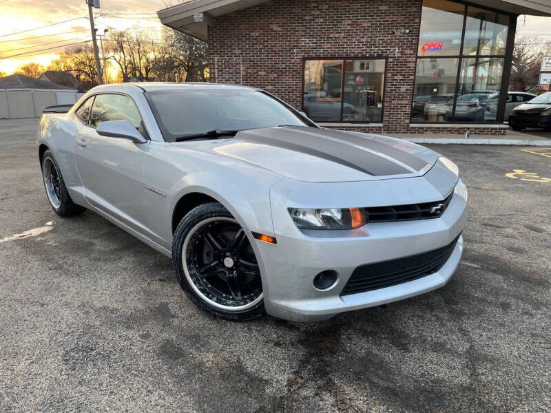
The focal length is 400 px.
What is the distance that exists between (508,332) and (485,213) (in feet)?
9.41

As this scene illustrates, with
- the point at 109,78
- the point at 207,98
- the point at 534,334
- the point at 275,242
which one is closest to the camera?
the point at 275,242

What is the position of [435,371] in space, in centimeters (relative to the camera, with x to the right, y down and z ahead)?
(84, 87, 213)

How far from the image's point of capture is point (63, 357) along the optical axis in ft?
7.29

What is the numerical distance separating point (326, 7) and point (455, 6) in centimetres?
388

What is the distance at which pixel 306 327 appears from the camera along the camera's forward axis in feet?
8.34

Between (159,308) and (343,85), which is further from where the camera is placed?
(343,85)

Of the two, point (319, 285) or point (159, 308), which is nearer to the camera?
point (319, 285)

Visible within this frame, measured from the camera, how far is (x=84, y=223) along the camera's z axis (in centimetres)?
452

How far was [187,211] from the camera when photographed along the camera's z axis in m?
2.75

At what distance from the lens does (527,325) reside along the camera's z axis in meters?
2.57

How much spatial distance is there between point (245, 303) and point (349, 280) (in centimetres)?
68

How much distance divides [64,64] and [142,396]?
3127 inches

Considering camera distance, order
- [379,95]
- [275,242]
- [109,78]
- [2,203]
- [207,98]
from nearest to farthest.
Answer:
1. [275,242]
2. [207,98]
3. [2,203]
4. [379,95]
5. [109,78]

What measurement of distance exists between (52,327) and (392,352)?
2.06 m

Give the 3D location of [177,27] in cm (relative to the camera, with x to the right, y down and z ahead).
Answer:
(-312, -570, 1287)

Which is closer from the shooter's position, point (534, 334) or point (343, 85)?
point (534, 334)

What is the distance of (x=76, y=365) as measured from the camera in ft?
7.08

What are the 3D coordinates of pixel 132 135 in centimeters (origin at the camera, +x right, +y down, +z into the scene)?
(-104, -52, 296)

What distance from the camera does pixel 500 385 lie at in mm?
2023

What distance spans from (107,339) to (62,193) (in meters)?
2.65

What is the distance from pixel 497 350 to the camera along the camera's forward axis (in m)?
2.31

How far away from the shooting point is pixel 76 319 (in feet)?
8.54
